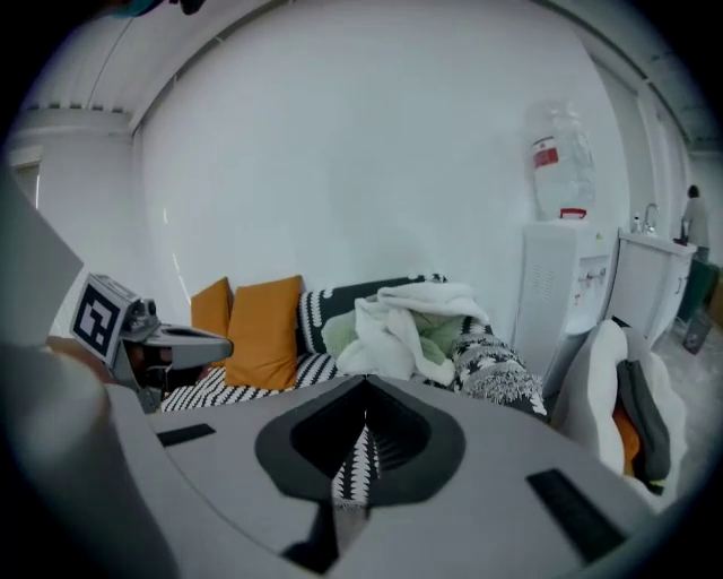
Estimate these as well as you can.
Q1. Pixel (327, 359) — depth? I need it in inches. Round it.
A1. 30 inches

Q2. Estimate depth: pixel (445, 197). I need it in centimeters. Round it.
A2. 60 centimeters

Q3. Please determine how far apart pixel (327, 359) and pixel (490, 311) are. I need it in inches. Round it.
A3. 32 inches

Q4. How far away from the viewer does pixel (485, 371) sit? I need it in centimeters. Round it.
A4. 30 centimeters

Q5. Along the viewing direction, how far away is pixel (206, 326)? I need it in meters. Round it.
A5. 0.82 meters

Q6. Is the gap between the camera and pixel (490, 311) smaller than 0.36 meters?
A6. no

